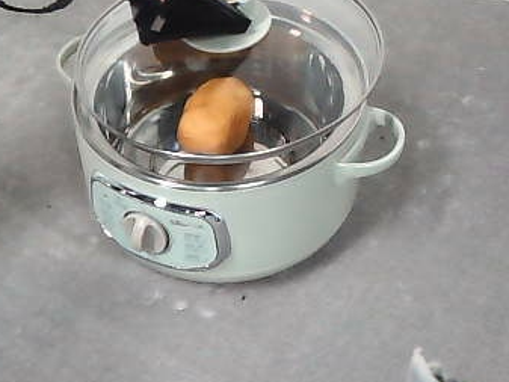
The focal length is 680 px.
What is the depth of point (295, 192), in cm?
49.7
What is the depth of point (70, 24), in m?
0.823
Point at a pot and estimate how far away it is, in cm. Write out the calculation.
Pixel: (275, 201)
Opposite edges: (82, 162), (368, 92)
Size in pixels = sqrt((368 - 82)^2 + (162 - 92)^2) = 294 px
True size: about 23.0 cm
Distance from the camera = focal length * true size / size in pixels = 680 * 23.0 / 294 = 53.2 cm
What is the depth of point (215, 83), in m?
0.595
